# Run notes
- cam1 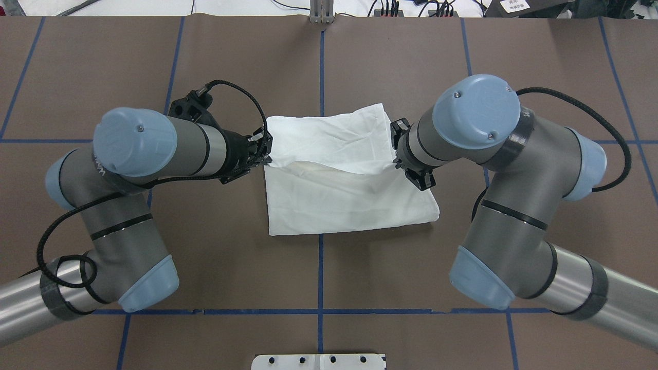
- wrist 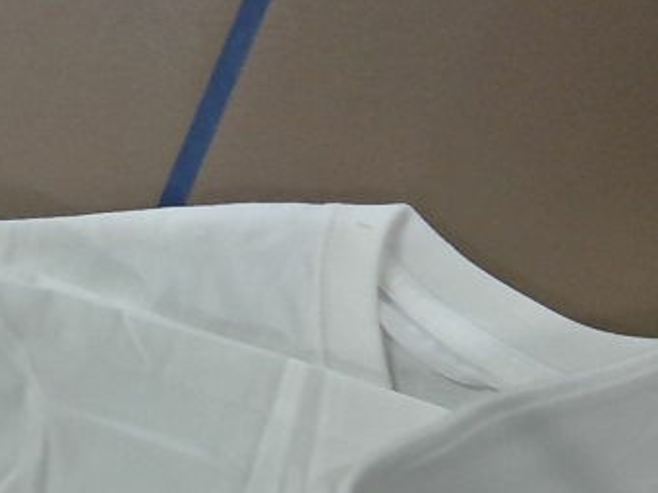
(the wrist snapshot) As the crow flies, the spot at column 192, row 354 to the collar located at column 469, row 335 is 98 mm.
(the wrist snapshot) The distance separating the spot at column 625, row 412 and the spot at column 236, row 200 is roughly 146 mm.
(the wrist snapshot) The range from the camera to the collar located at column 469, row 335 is 304 mm.
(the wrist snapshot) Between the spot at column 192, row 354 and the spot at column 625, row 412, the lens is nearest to the spot at column 625, row 412.
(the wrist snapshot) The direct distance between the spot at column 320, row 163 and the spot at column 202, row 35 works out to 66 mm.
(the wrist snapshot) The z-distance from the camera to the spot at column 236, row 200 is 322 mm.
